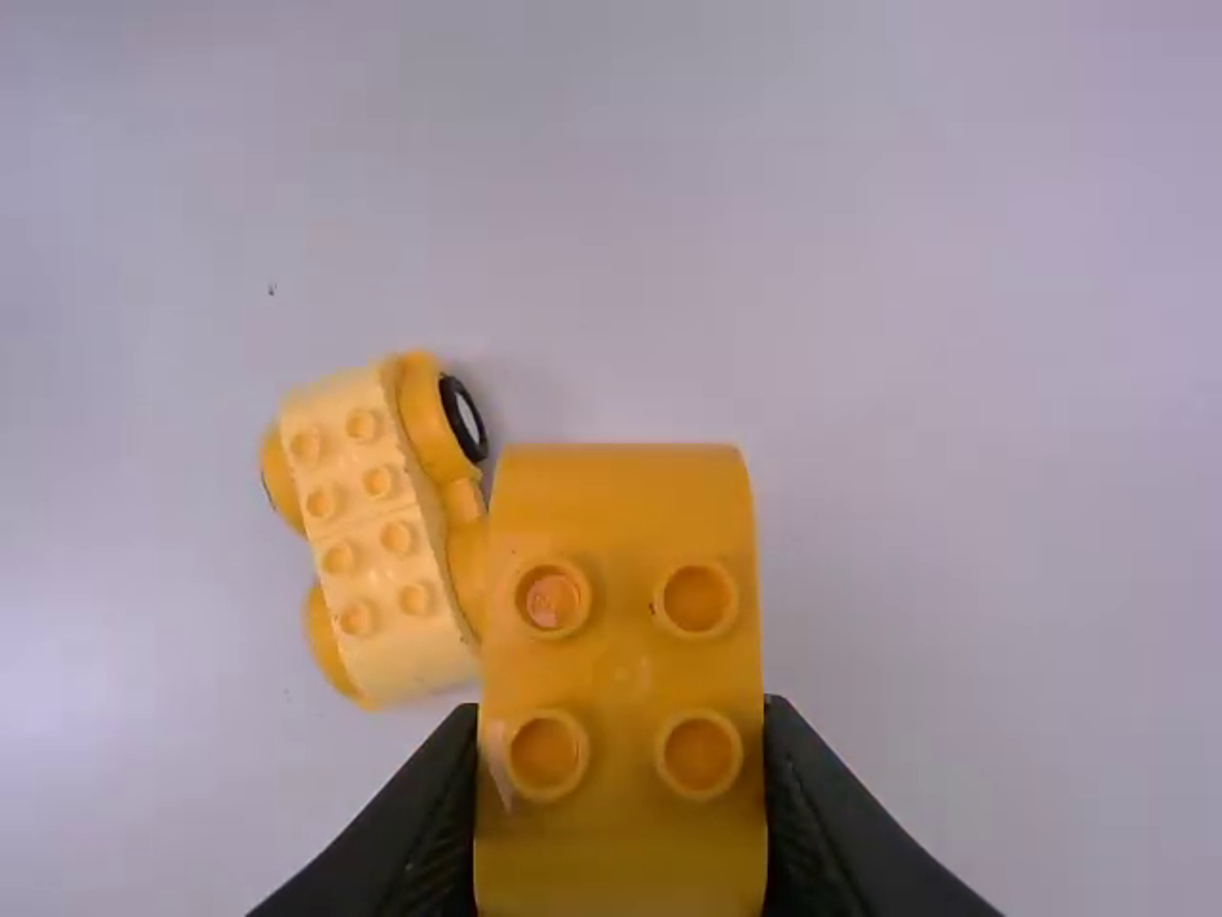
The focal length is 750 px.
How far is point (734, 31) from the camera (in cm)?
23.9
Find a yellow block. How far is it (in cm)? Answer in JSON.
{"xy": [621, 711], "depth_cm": 8.0}
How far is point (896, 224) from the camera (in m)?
0.23
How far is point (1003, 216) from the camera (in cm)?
22.2
